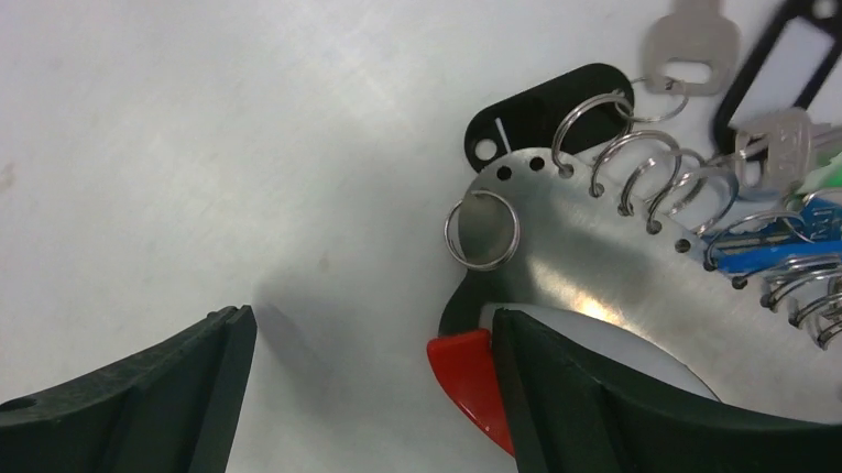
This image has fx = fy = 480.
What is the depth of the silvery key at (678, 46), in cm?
12.5
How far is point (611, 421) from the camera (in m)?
0.075
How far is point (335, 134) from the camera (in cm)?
14.3
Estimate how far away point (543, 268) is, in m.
0.143
